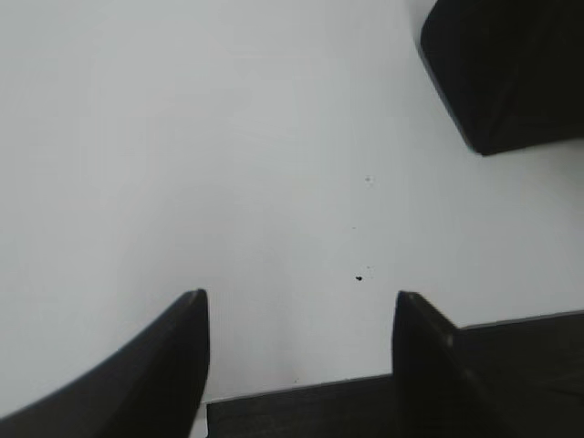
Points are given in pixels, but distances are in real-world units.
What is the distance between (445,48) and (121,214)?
313 mm

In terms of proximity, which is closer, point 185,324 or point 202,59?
point 185,324

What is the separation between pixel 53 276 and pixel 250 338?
0.509 ft

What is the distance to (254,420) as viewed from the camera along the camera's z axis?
294 millimetres

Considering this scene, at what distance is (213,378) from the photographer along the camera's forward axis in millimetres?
304

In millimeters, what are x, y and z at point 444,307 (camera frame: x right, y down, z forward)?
(112, 76, 331)

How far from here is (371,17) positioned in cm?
48.6

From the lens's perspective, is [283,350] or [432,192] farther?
[432,192]

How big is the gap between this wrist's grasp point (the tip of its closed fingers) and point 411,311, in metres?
0.03

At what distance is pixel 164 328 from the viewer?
9.5 centimetres

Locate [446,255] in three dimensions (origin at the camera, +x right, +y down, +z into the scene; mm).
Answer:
(120, 40, 351)

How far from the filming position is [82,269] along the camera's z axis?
0.34 metres

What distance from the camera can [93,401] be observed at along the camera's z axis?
7.0cm

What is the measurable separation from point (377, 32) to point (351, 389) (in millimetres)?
353

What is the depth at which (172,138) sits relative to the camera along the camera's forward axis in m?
0.40

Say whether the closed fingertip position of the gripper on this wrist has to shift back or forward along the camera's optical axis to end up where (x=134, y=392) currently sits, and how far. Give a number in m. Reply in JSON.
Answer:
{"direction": "back", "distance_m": 0.047}

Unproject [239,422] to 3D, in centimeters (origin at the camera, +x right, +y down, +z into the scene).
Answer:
(-3.4, 14.2, 29.3)

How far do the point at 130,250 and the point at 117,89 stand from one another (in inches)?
6.74

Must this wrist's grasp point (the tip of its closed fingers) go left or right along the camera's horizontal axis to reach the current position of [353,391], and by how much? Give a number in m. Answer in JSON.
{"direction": "right", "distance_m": 0.038}

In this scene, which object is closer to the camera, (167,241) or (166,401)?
(166,401)

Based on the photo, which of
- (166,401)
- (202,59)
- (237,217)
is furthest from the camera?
(202,59)

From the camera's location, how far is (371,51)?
46.1 centimetres

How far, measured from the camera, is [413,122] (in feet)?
1.36

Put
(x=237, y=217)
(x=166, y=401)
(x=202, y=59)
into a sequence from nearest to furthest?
(x=166, y=401) → (x=237, y=217) → (x=202, y=59)

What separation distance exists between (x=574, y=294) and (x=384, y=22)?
12.54 inches

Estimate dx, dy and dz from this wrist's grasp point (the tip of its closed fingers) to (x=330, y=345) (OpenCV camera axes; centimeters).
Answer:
(2.4, 6.4, 19.6)

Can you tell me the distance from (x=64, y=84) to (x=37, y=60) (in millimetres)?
47
